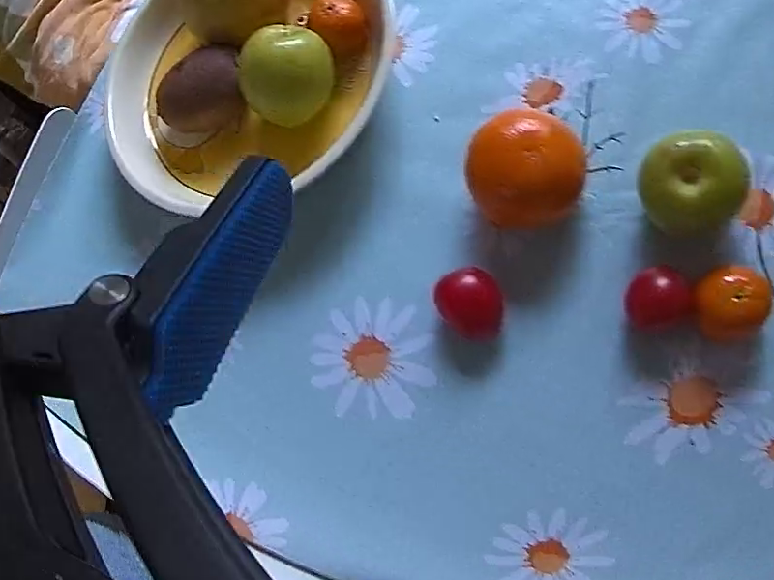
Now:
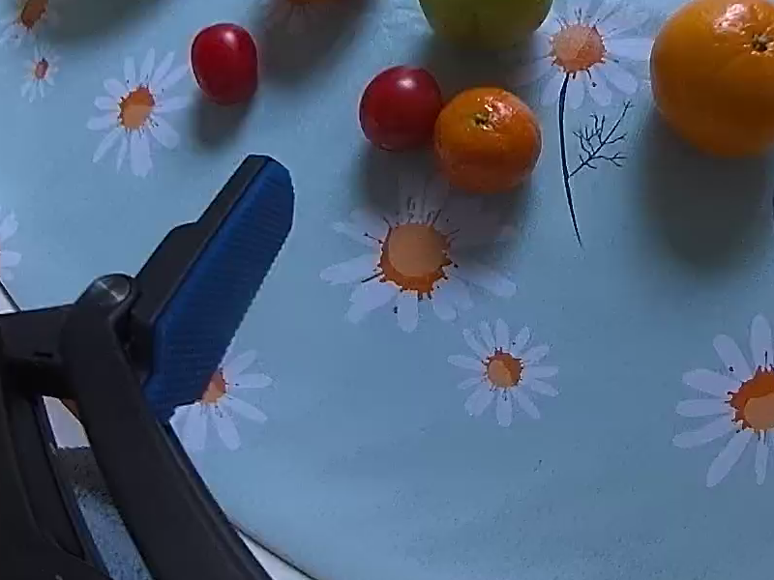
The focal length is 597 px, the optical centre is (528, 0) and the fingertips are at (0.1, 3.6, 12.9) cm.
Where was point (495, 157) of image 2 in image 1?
[754, 317]
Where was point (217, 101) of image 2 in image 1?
[469, 336]
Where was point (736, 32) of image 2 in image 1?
out of view
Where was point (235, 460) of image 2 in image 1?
out of view
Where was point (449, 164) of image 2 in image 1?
[711, 331]
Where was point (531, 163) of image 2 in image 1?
[769, 310]
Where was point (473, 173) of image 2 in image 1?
[734, 332]
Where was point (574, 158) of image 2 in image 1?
out of view
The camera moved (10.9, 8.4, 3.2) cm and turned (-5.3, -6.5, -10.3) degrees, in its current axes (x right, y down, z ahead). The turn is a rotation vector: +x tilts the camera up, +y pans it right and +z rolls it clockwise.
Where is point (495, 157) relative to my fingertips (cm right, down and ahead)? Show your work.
Same point in image 1: (754, 317)
Lens distortion: too large to triangulate
Depth by eye ≈ 18.7 cm
Right of the camera ≈ -1.1 cm
Down from the camera ≈ 5.1 cm
Offset = (right, down, depth) - fingertips = (-1.1, 5.1, 18.7) - (0.1, 3.6, 12.9) = (-1.2, 1.5, 5.8) cm
Would the fingertips close on that exact spot? no
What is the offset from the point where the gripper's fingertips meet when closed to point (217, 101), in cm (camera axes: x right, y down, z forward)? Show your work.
Same point in image 1: (469, 336)
Lens distortion: too large to triangulate
Depth by eye ≈ 22.1 cm
Right of the camera ≈ -12.9 cm
Down from the camera ≈ 4.2 cm
Offset = (right, down, depth) - fingertips = (-12.9, 4.2, 22.1) - (0.1, 3.6, 12.9) = (-13.0, 0.6, 9.2) cm
Would the fingertips close on that exact spot? no
